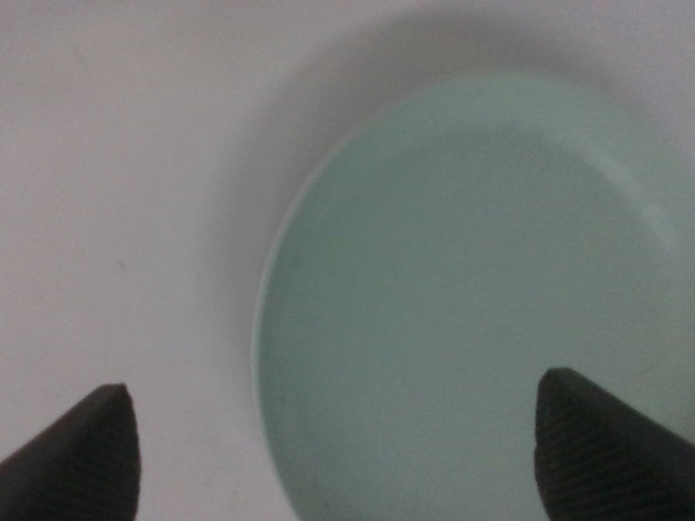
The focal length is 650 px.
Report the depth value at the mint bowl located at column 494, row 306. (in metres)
0.247 metres
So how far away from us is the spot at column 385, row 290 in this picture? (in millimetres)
235 millimetres
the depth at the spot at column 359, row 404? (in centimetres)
22.9 centimetres
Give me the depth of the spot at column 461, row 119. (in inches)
9.8 inches
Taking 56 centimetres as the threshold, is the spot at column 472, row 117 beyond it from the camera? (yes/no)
no
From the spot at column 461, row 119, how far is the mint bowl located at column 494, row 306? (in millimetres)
71 millimetres
